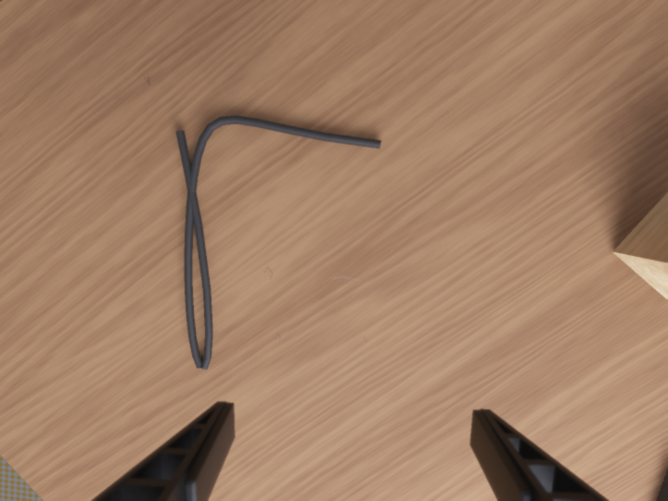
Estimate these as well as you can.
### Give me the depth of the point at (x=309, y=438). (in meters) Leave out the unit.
0.175

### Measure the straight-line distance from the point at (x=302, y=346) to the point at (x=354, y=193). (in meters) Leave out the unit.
0.072

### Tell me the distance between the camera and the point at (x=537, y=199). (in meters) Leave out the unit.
0.159

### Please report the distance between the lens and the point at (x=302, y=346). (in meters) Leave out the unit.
0.169

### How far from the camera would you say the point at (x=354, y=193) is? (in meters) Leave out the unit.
0.159

